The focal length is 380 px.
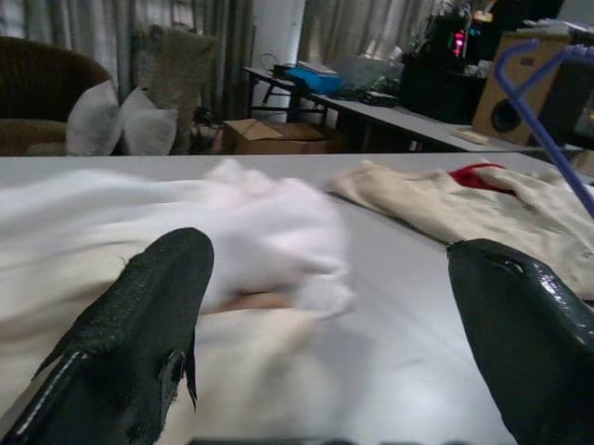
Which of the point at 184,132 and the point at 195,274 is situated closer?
the point at 195,274

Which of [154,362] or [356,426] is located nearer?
[154,362]

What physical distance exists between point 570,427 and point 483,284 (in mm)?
30

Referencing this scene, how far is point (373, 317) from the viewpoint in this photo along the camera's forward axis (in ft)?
1.095

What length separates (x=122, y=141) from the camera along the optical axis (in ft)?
3.760

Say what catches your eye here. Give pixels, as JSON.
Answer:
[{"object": "white garment", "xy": [222, 241]}]

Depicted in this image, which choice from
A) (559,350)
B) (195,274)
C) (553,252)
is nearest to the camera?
(559,350)

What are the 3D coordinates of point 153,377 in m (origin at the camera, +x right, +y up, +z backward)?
(-0.026, -0.027, -0.067)

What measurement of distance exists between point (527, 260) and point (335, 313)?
261 mm

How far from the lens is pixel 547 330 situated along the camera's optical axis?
0.214ft

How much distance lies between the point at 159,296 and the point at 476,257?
0.069 m

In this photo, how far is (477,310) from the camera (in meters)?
0.086

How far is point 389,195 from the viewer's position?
1.753 ft

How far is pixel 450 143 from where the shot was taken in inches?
42.33

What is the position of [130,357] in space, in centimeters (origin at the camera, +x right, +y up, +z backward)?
(-2.7, -2.1, -6.0)

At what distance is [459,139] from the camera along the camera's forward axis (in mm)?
1145

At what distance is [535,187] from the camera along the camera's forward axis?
544 millimetres
